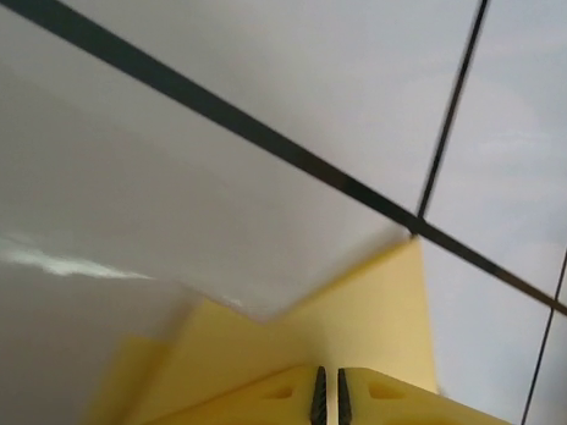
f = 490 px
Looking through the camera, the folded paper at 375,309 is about 11 centimetres away.
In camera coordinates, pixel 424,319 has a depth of 12 centimetres.
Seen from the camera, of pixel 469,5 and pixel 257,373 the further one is pixel 469,5.
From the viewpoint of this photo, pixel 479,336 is 14 centimetres away.
